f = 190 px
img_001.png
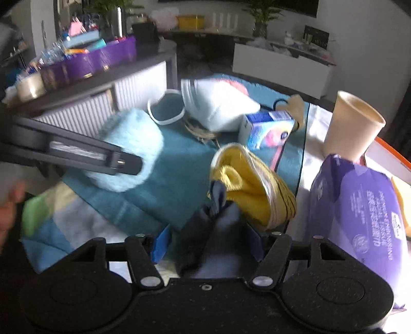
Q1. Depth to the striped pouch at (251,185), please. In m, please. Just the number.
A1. 0.163

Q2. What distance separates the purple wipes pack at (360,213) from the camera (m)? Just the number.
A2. 0.108

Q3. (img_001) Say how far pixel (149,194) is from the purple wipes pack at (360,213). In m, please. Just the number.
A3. 0.195

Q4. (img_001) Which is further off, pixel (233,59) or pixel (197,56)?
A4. pixel (197,56)

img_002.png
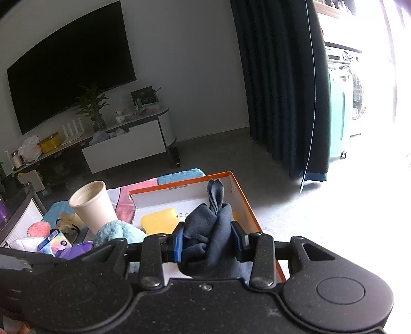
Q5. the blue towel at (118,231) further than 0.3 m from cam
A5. no

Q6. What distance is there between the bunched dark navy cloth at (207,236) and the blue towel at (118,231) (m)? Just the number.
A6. 0.091

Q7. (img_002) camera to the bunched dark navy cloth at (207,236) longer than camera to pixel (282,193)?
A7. no

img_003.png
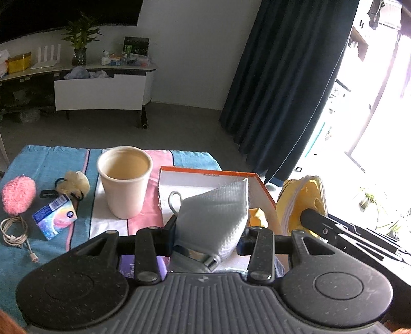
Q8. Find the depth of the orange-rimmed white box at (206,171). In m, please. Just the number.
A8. 0.386

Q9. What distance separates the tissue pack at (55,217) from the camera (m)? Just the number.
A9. 0.213

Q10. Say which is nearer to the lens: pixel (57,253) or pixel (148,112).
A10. pixel (57,253)

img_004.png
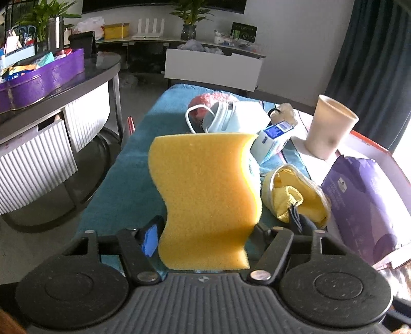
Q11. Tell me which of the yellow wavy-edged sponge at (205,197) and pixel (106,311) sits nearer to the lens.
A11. pixel (106,311)

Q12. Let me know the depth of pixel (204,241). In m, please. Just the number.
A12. 0.120

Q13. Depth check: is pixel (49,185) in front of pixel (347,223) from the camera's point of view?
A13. no

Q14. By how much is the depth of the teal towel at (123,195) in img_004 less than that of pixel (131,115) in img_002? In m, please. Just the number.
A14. 1.044

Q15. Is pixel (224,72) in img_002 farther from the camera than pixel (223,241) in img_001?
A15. yes

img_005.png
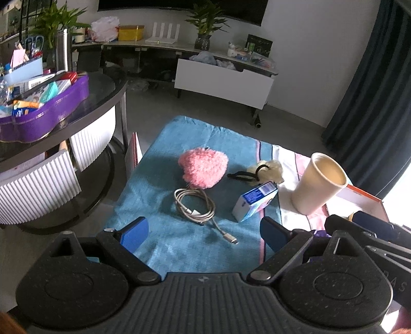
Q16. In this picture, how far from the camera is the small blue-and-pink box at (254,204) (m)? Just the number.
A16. 0.271

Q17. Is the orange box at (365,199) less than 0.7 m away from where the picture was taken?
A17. yes

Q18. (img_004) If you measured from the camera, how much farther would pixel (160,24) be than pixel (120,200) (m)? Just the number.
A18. 0.900

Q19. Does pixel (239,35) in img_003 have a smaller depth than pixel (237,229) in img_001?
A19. no

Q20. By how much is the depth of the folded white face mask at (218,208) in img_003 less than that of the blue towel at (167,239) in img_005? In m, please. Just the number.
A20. 0.140

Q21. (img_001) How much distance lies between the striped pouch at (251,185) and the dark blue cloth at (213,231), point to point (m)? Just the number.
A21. 0.062

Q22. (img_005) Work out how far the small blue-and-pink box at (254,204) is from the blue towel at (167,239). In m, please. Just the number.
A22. 0.134

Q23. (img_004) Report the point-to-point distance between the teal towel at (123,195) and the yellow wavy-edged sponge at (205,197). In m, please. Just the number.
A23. 0.116

